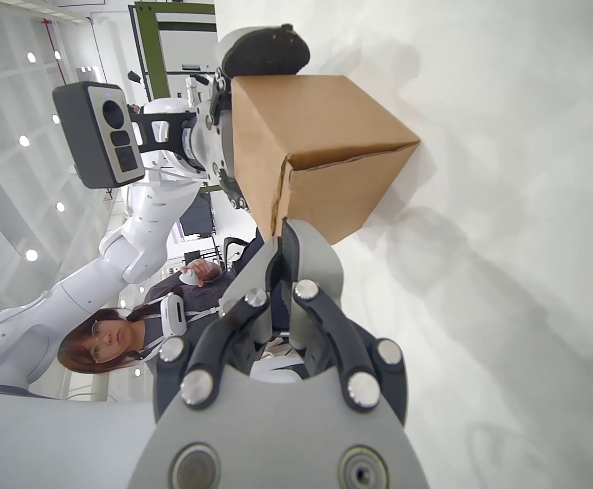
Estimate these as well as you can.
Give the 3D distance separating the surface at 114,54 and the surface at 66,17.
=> Approximately 1.149 meters.
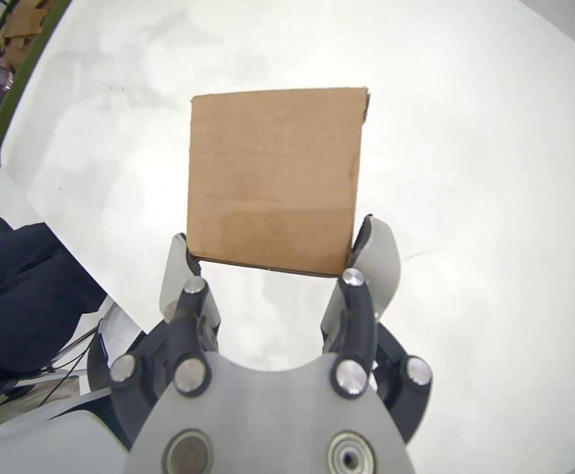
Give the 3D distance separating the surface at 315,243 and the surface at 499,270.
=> Approximately 0.240 meters.
